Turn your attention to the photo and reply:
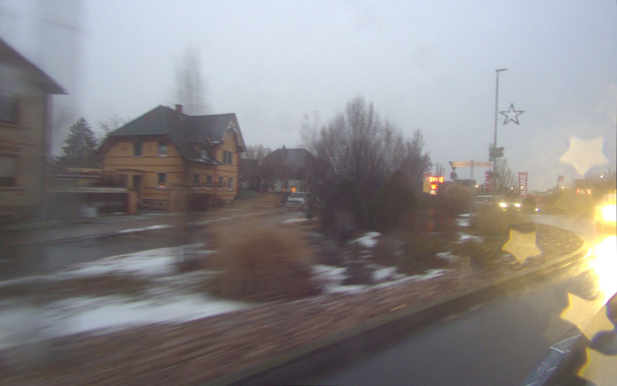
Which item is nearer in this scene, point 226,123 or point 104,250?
point 104,250

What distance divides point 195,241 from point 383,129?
14.8 meters

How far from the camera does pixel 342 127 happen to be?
18.8 m

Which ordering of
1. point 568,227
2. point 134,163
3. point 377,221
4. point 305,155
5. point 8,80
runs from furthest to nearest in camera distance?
point 134,163
point 305,155
point 568,227
point 377,221
point 8,80

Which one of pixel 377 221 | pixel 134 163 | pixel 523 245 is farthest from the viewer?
pixel 134 163

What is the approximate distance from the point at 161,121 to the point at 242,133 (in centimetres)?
3131

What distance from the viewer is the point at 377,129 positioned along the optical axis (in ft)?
61.5

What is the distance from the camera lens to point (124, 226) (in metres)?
15.4

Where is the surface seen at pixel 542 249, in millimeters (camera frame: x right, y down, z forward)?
(5728, 1396, 7674)

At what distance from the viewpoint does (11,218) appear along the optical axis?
4.57 meters

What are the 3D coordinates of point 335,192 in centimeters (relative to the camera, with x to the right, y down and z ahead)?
(90, 9, 935)

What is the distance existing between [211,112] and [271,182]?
33753mm

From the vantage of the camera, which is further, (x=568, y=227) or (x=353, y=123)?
(x=353, y=123)

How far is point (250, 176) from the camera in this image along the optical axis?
42401 millimetres

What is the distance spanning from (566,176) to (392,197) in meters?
62.7

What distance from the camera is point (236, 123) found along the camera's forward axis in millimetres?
36019

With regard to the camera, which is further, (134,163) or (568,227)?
(134,163)

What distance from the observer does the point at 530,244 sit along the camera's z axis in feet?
27.3

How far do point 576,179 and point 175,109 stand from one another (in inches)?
2677

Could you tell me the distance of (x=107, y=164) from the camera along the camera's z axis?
103 ft

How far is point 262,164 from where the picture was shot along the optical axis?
4253cm

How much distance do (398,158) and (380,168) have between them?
2.83m

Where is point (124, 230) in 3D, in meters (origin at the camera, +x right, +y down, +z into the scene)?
(-7.99, 1.75, 14.17)
